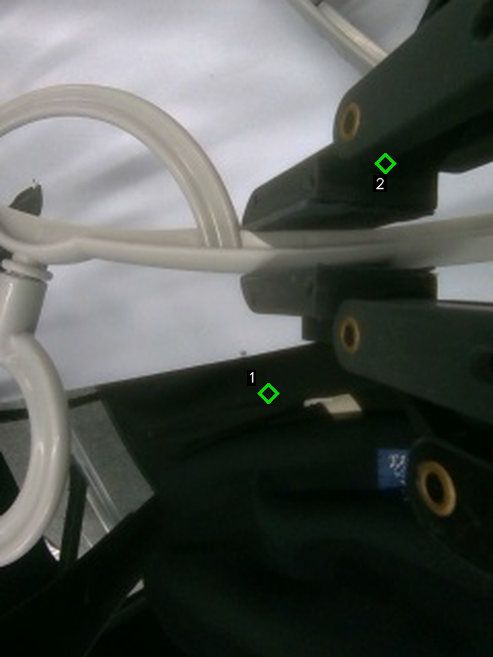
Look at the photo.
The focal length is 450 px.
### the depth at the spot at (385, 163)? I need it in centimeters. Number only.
6.8

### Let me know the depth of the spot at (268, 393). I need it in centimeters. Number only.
25.3

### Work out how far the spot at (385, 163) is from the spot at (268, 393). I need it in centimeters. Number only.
19.5

